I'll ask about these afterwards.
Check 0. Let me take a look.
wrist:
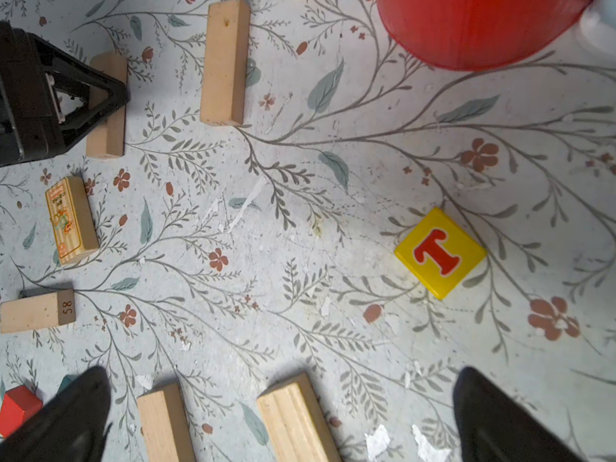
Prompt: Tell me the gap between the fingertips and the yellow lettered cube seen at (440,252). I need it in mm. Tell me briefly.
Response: Looks like 100 mm.

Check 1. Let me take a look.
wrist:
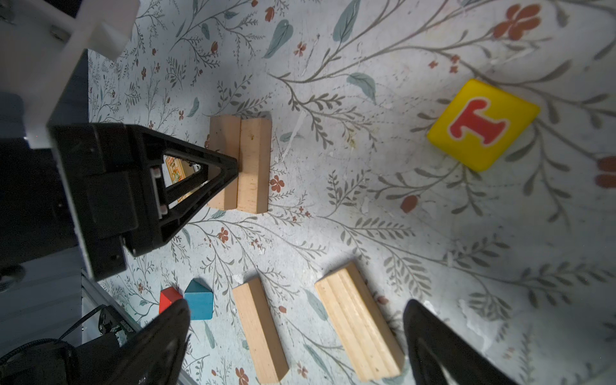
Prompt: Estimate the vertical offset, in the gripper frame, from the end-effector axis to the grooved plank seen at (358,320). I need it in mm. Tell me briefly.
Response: Go 41 mm down.

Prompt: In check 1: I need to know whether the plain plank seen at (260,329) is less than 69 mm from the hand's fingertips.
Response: no

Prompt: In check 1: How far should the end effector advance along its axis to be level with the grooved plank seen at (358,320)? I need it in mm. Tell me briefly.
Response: Roughly 23 mm.

